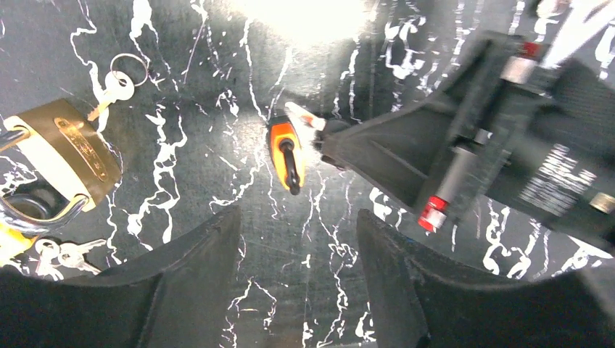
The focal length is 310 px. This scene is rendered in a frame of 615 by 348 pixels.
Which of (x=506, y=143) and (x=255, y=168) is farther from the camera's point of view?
(x=255, y=168)

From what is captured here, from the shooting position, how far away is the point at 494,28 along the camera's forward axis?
9.58 inches

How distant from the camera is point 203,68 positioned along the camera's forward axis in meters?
0.221

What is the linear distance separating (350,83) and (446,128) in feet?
0.324

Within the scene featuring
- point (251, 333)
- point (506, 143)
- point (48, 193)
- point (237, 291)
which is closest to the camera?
point (506, 143)

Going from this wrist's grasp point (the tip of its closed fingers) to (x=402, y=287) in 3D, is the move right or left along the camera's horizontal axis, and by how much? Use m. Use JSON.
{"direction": "right", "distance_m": 0.030}

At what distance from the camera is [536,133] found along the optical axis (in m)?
0.138

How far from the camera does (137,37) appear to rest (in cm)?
20.7

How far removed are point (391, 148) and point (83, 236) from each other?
10.12 inches

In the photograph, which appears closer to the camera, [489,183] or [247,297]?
[489,183]

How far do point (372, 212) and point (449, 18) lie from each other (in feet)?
0.563

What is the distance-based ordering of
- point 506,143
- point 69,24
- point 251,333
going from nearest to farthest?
point 506,143, point 69,24, point 251,333

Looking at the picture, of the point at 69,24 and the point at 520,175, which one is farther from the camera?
the point at 69,24

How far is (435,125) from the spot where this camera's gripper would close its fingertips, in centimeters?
9.0

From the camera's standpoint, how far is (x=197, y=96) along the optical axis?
0.229 meters

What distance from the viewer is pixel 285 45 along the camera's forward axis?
0.224 m

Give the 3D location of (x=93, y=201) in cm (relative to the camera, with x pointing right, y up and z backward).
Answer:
(-13.3, -1.5, -19.8)

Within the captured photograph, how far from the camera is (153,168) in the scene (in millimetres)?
246

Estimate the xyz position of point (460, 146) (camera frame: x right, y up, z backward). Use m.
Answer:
(0.077, 0.015, -0.151)

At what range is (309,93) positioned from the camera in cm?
24.1

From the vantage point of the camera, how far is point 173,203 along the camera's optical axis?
261 mm

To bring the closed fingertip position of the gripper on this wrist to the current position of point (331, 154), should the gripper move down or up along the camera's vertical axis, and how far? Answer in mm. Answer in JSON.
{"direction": "up", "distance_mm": 34}

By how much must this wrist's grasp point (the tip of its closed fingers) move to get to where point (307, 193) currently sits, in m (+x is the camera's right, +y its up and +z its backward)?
(0.008, 0.003, -0.129)

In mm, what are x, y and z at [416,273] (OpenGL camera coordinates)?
(28, -23, -75)

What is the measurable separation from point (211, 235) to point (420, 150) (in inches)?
5.08

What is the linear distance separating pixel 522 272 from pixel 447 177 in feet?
1.029

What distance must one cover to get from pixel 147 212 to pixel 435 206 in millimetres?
222
